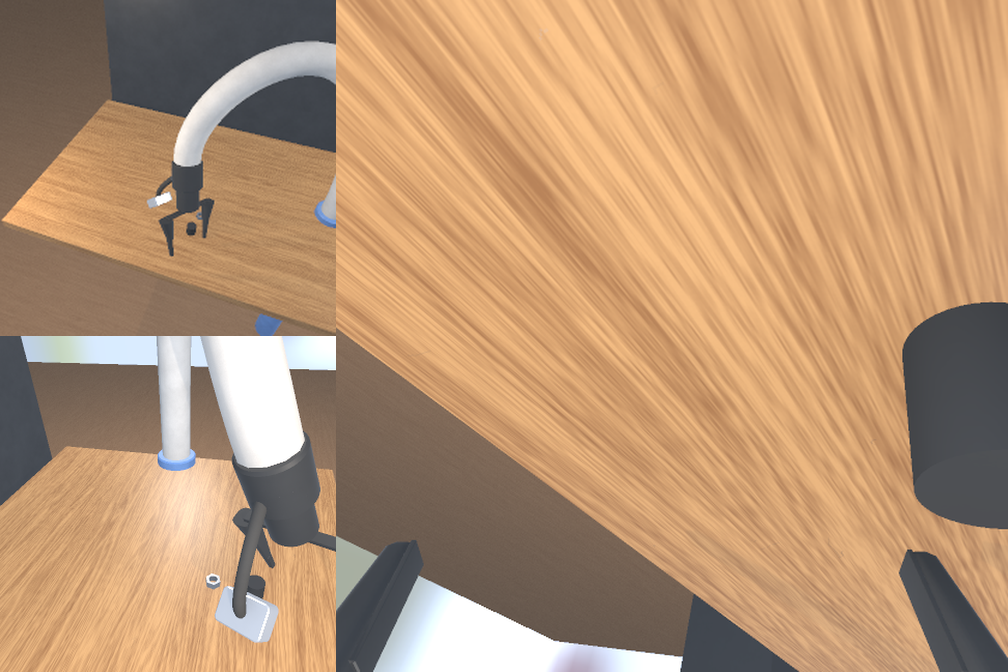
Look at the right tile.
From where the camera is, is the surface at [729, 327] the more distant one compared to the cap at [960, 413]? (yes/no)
Yes.

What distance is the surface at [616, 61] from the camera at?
The camera is 74 millimeters from the surface at [616, 61].

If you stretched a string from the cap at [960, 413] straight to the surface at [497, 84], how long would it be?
About 86 millimeters apart.

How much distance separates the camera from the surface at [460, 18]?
About 74 millimeters.

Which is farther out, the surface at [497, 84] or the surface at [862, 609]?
The surface at [862, 609], I'd say.

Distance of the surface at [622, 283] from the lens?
Depth: 108 millimeters.

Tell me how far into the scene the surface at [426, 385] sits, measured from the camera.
It's roughly 158 millimeters from the lens.

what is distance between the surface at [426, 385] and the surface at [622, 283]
They're about 84 millimeters apart.

